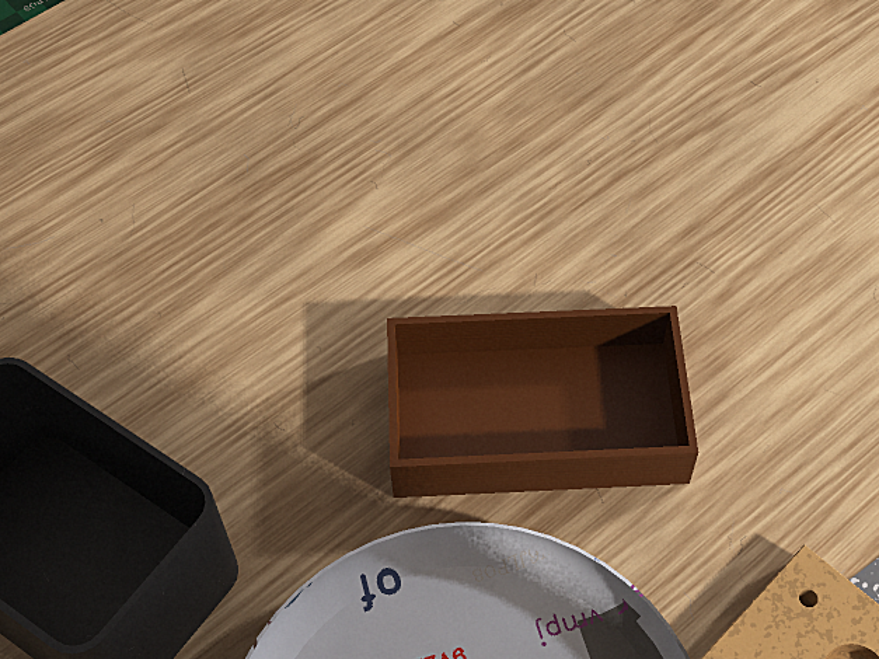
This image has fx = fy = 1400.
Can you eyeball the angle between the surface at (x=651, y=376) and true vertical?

90 deg

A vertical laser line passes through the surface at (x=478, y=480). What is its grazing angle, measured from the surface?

0 deg

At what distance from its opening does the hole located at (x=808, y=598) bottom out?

0.8 centimetres

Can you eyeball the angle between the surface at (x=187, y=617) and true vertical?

0 deg

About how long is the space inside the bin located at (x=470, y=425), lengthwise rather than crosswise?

9.8 centimetres

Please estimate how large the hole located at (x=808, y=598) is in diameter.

0.6 centimetres

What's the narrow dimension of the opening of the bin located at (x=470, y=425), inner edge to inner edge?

5.4 centimetres

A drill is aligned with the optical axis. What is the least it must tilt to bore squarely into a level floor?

32 deg

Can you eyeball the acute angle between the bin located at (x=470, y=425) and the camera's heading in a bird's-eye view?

90 deg

